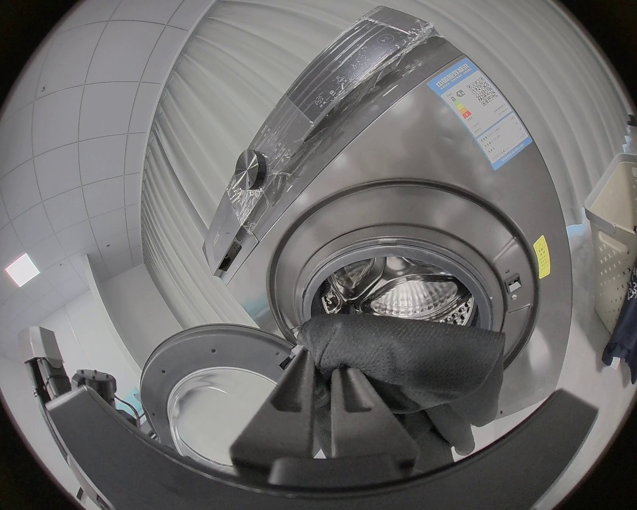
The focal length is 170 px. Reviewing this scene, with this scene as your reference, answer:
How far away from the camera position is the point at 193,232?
1.27 metres

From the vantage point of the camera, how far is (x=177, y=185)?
3.858 feet

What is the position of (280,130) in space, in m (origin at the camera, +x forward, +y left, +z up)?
(0.188, 0.048, 0.159)

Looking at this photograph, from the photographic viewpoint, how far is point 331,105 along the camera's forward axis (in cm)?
14.6

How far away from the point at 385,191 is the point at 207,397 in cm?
46.2

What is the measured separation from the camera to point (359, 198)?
0.19 m

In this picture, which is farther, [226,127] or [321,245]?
[226,127]

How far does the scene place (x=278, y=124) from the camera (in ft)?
0.62

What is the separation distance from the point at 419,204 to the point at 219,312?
76.22 inches

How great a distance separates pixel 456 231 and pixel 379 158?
0.382 feet

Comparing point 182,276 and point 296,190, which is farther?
point 182,276

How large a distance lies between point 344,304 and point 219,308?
1.48m

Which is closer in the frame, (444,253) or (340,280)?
(444,253)

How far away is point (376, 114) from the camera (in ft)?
0.46

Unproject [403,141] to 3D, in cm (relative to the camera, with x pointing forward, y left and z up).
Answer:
(14.2, -8.5, 11.3)

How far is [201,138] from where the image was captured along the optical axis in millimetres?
898

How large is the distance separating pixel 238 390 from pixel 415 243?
39.4 centimetres

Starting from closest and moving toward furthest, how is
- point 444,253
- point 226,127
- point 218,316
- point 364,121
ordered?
point 364,121 → point 444,253 → point 226,127 → point 218,316

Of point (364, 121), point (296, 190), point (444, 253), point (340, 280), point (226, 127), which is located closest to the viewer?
point (364, 121)

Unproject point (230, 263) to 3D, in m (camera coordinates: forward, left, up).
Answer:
(0.350, 0.193, -0.018)

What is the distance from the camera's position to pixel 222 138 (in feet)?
2.75

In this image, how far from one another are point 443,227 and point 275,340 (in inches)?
13.69

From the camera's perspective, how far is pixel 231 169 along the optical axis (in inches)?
34.83
